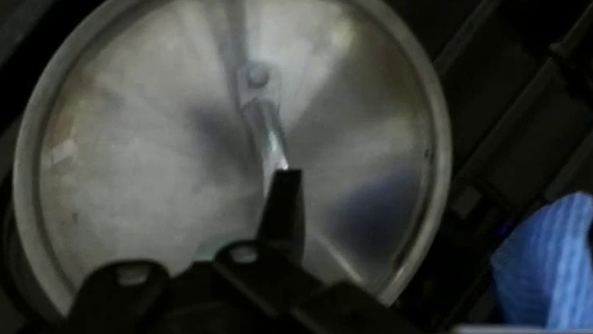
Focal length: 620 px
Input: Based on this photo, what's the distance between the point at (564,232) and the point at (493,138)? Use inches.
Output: Best guess: 2.4 inches.
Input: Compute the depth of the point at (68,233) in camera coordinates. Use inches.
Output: 10.9 inches, roughly.
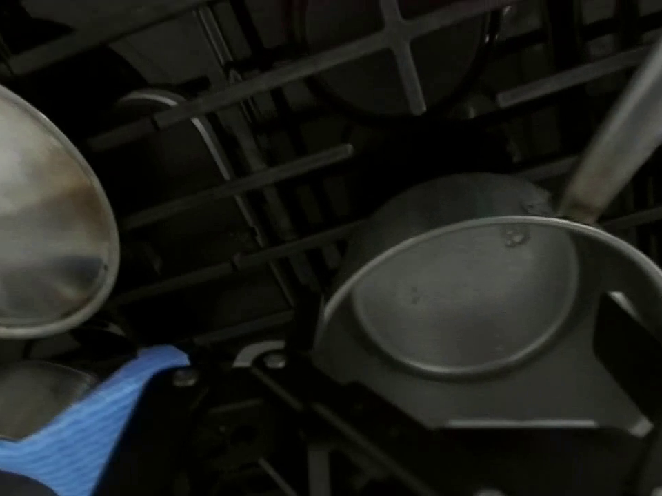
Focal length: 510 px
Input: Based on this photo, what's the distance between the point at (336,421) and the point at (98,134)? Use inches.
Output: Best guess: 11.0 inches.
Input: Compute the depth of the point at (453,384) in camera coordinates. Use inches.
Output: 14.0 inches, roughly.
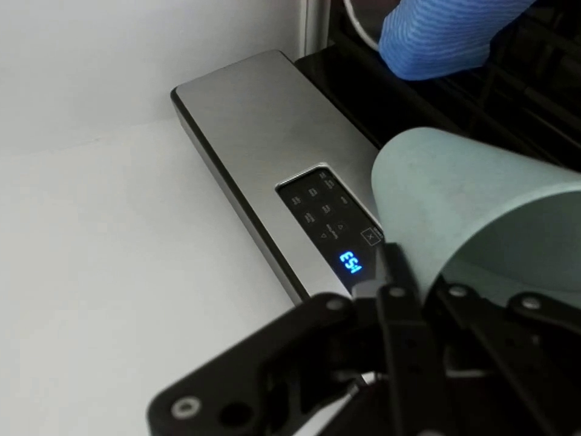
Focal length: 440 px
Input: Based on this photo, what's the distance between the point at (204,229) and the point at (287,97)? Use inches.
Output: Best guess: 8.5 inches.
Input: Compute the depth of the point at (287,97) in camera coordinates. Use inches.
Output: 24.4 inches, roughly.
